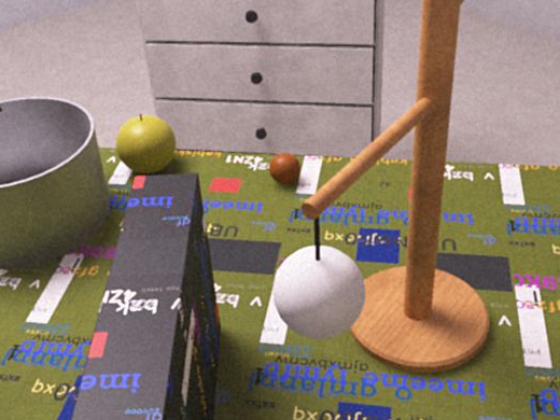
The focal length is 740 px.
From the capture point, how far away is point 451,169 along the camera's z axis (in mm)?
947

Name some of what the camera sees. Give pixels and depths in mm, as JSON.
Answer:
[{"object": "ball", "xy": [284, 168], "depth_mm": 915}, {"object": "pot", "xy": [11, 155], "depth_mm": 961}, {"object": "box", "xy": [153, 334], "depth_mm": 485}]

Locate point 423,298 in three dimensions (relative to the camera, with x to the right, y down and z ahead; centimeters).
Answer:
(13.7, 8.4, 70.5)

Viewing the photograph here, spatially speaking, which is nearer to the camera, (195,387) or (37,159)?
(195,387)

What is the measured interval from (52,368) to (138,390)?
0.996ft

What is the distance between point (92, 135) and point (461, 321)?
0.455 m

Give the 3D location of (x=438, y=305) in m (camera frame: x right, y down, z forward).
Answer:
(0.158, 0.095, 0.738)

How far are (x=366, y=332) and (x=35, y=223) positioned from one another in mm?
380

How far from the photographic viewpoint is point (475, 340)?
0.698 meters

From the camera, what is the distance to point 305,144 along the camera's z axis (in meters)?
1.782

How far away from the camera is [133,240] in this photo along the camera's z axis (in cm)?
56.4

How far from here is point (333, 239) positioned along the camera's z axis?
33.43 inches

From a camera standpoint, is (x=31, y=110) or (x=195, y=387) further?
(x=31, y=110)

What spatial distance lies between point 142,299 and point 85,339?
0.865ft

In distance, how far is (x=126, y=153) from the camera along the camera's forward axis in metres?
0.938

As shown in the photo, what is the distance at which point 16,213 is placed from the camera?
792mm

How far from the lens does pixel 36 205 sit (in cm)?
79.6

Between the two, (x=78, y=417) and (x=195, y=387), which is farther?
(x=195, y=387)
